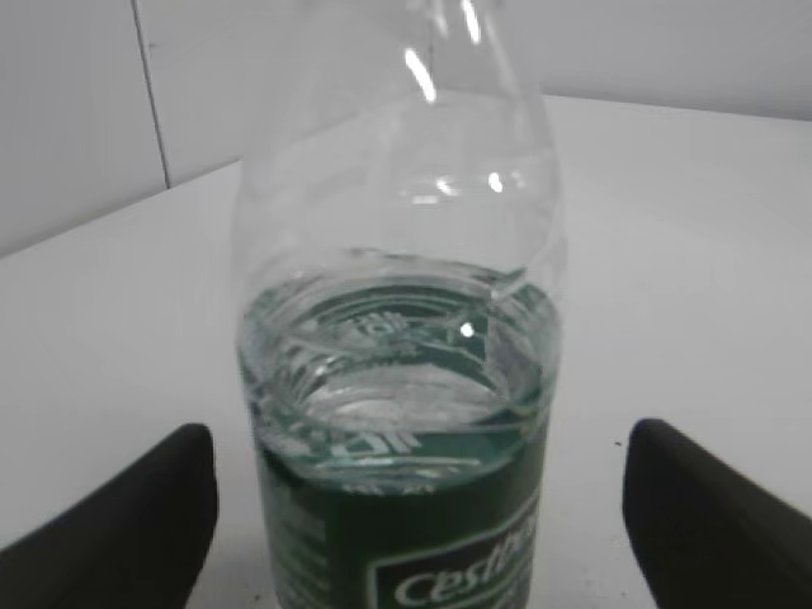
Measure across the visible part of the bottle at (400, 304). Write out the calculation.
Real size ≈ 15.0 cm
Endpoints: (237, 304), (558, 304)
Size in pixels = 558 - 237 = 321 px
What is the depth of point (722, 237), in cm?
35.2
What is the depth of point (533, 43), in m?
0.64
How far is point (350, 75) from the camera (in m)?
0.56
